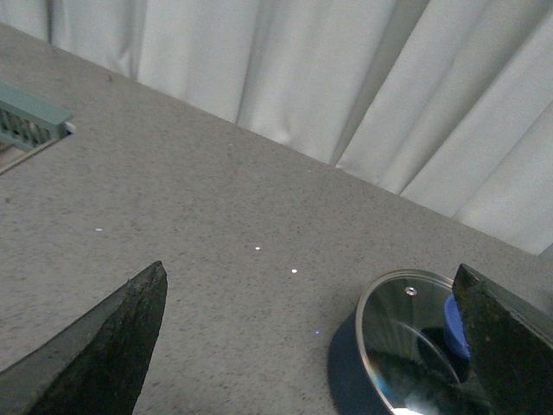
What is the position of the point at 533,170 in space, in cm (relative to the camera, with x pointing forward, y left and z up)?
(52.1, -39.3, 6.5)

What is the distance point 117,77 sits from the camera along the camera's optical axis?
0.634 m

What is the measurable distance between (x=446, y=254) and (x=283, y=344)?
1.072 ft

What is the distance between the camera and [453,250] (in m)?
0.550

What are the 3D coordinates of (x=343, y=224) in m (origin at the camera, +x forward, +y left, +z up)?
(0.517, -0.101, -0.017)

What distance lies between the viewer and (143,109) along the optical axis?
58.1cm

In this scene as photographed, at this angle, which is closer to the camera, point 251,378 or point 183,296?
point 251,378

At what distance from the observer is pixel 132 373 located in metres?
0.081

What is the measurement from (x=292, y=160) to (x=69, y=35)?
46.9 centimetres

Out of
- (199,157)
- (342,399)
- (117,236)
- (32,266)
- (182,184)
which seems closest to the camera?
(342,399)

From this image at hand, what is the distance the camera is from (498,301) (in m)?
0.082

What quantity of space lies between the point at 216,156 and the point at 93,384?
49.6 cm

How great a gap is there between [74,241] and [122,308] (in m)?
0.344

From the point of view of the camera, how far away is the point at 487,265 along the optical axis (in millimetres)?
547

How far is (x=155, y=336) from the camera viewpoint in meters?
0.092

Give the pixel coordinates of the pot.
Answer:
(406, 354)

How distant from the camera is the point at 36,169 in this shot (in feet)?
1.397

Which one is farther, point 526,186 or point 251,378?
point 526,186
